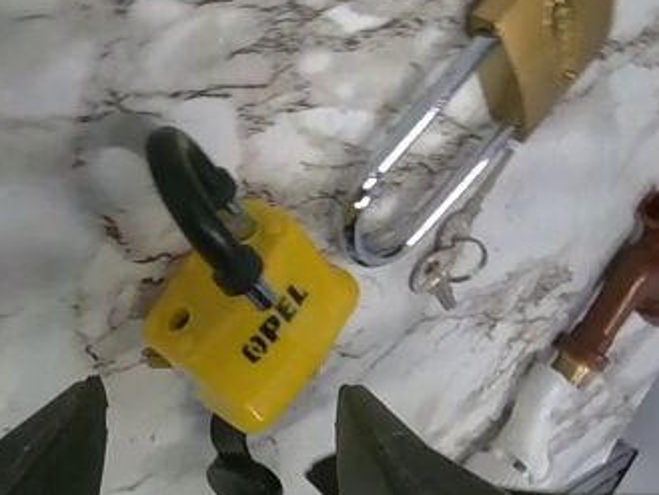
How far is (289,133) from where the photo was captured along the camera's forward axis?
0.200 m

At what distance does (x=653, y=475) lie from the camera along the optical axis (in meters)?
0.721

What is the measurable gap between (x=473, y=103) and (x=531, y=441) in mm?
230

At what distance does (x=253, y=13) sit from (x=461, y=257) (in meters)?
0.156

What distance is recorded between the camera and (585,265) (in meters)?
0.407

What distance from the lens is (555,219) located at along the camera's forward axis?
35.0cm

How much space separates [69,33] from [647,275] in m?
0.354

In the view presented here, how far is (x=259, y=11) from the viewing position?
0.573ft

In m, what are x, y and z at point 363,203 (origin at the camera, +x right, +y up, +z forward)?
(0.009, 0.012, 0.221)

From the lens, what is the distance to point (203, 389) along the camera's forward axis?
0.612ft

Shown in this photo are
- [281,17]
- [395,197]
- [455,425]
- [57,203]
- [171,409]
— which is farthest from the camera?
[455,425]

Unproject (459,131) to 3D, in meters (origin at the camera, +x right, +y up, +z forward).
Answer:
(0.041, 0.037, 0.258)

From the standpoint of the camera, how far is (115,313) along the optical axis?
18.5 centimetres

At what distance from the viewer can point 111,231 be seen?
0.565ft

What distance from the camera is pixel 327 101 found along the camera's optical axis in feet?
0.673

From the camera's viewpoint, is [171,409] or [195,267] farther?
[171,409]

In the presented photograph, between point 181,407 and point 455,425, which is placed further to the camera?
point 455,425

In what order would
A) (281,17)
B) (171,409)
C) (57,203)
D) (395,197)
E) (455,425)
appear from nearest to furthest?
(57,203) → (281,17) → (171,409) → (395,197) → (455,425)

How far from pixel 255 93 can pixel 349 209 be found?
5.0cm

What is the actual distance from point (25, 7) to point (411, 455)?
0.099 meters

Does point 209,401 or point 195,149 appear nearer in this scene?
point 195,149

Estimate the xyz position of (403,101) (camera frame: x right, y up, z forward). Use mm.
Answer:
(20, 41, 229)
